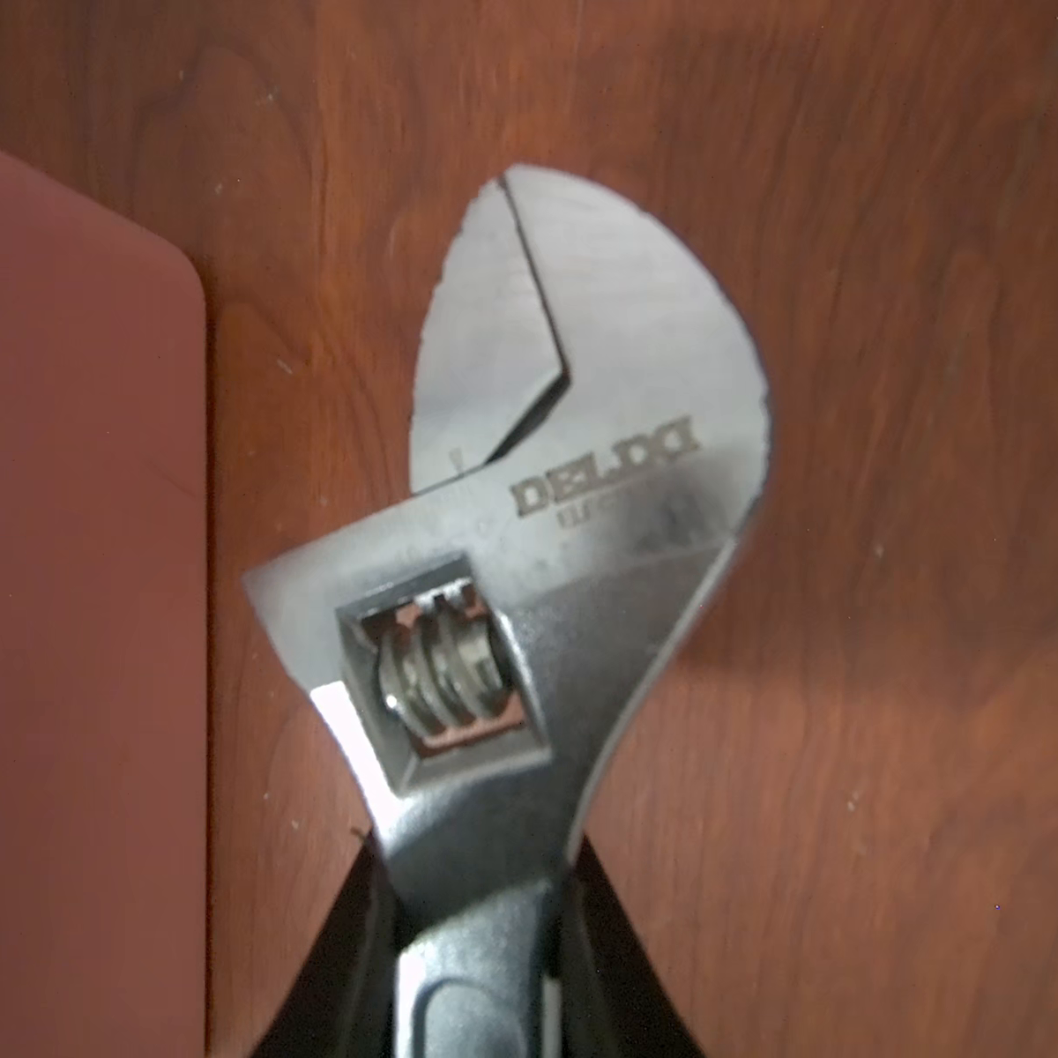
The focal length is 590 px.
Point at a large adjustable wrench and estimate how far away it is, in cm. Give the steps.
Pixel: (480, 626)
Opposite edges: (298, 549), (654, 678)
Span in pixels = sqrt((654 - 298)^2 + (678 - 549)^2) = 379 px
True span: about 4.3 cm
Distance = focal length * true span / span in pixels = 590 * 4.3 / 379 = 6.7 cm
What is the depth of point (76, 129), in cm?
11.8
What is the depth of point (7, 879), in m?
0.085
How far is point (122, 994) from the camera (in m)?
0.119
